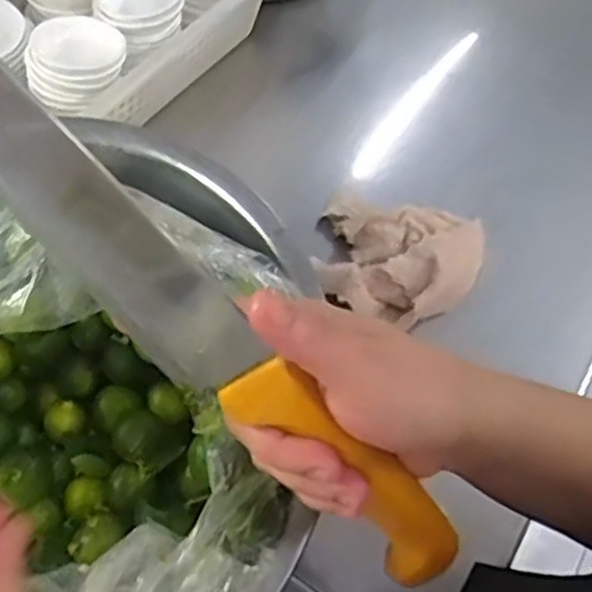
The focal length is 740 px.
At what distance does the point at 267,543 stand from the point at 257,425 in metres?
0.080

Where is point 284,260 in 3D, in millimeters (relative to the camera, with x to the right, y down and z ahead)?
(-7, -21, 434)

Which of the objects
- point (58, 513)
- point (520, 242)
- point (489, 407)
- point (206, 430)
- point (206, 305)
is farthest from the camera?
point (520, 242)

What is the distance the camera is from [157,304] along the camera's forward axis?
0.876 ft

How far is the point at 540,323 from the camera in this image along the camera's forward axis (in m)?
1.306

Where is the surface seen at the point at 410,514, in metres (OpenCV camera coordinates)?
(0.044, 0.085, 0.317)

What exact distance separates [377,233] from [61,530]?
30.6 centimetres

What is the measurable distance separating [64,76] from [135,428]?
31.0 centimetres

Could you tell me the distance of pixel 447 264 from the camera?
1.757 feet

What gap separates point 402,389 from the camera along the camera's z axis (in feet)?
0.896

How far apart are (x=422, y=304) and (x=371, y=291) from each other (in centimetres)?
3.6

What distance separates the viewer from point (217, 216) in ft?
1.549

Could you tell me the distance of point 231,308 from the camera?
261mm

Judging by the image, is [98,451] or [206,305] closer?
[206,305]

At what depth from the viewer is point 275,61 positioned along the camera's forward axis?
765mm

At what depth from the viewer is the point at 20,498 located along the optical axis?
13.76 inches

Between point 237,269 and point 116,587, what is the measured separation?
0.147 metres

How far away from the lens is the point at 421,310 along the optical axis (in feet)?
1.727

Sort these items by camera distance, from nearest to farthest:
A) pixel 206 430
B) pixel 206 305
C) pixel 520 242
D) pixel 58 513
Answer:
pixel 206 305 < pixel 206 430 < pixel 58 513 < pixel 520 242

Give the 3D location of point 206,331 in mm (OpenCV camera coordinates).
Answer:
(-33, 12, 272)

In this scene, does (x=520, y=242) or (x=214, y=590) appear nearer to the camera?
(x=214, y=590)

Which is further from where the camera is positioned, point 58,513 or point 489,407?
point 58,513

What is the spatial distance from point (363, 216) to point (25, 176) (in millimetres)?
362
